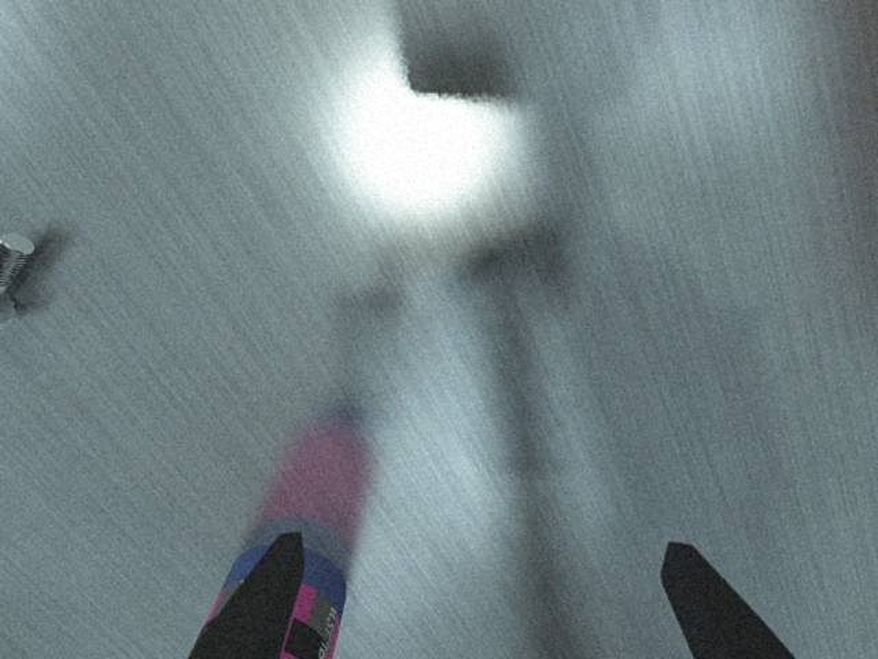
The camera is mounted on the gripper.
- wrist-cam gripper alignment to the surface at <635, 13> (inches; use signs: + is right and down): [+1.5, -4.2]
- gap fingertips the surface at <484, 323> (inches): 2.9
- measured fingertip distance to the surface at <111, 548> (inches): 7.1
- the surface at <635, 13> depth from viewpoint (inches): 5.1
